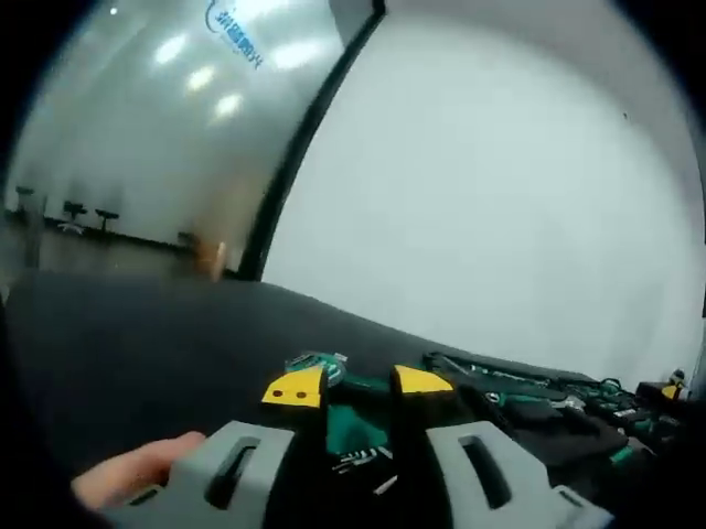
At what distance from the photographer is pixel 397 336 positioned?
51.9cm

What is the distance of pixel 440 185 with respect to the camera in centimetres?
62.9

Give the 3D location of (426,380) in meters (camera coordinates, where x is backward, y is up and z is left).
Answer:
(-0.092, -0.052, -0.031)

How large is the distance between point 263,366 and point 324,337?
0.161 meters

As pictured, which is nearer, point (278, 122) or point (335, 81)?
point (278, 122)

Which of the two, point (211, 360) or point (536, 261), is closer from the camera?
point (211, 360)

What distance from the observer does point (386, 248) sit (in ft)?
2.108

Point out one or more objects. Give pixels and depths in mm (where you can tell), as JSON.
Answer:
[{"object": "glass partition", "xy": [166, 121]}, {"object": "black table", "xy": [166, 342], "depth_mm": 154}, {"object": "open toolbox", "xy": [519, 399], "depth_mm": 186}]

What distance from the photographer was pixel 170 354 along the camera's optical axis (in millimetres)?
143

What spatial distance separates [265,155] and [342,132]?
0.273 m

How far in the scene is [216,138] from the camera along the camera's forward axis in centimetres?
40.2

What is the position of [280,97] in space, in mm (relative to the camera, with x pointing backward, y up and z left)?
(-524, 483, 223)

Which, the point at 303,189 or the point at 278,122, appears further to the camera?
the point at 303,189

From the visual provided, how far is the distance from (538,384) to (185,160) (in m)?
0.767

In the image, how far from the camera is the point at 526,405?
17.0 centimetres

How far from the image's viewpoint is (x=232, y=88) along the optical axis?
36.1cm

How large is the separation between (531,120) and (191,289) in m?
1.156

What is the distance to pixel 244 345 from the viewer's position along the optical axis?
231mm
